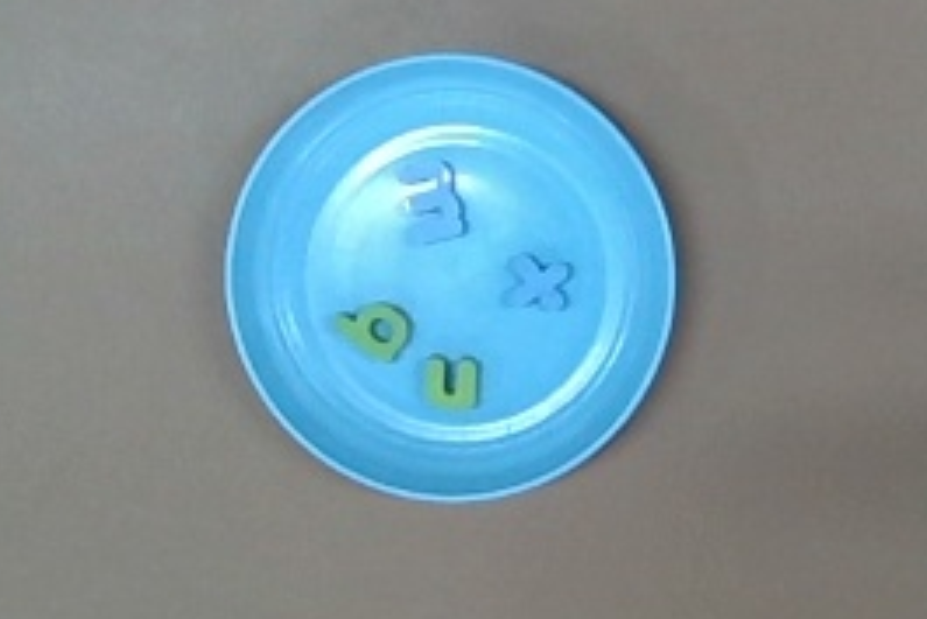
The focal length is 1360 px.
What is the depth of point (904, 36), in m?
0.61
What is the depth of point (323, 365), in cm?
62.2
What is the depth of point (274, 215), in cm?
60.9
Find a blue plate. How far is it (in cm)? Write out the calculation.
Position in the image: (449, 243)
Edges: (229, 276), (673, 276)
Apparent size = 673 - 229 = 444 px
True size: about 19.8 cm
Distance from the camera = focal length * true size / apparent size = 1360 * 19.8 / 444 = 60.6 cm
